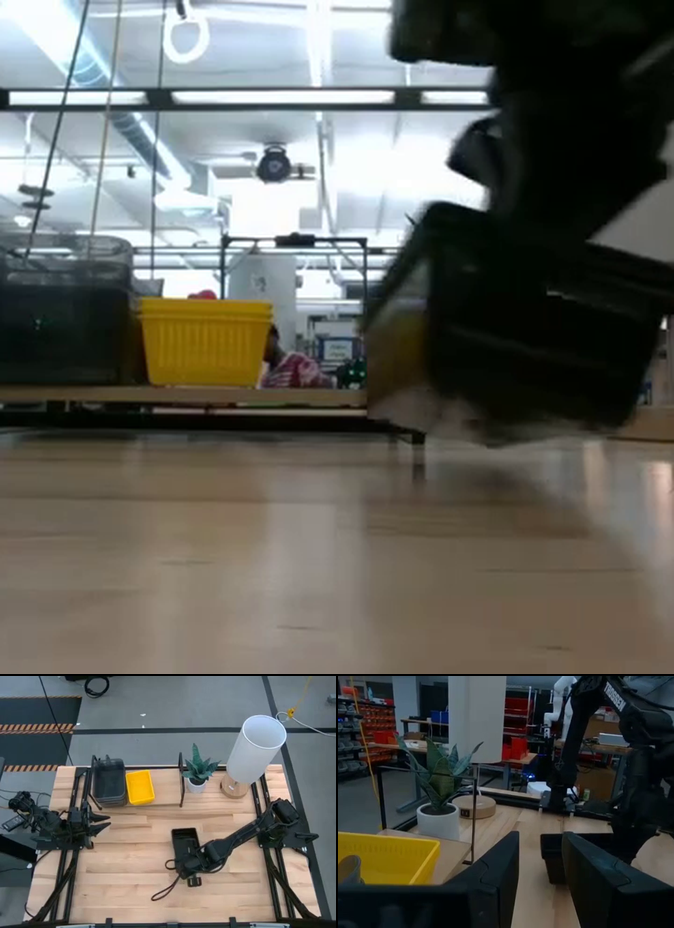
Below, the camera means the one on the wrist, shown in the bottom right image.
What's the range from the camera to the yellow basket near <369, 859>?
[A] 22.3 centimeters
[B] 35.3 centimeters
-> B
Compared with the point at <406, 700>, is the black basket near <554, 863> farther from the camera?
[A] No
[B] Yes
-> A
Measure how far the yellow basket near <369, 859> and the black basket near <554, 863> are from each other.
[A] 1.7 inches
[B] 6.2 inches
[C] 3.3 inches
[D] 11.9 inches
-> D
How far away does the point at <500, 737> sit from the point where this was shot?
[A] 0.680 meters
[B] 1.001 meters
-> A
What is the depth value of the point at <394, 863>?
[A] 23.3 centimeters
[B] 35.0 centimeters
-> B
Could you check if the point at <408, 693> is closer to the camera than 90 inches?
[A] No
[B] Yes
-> A
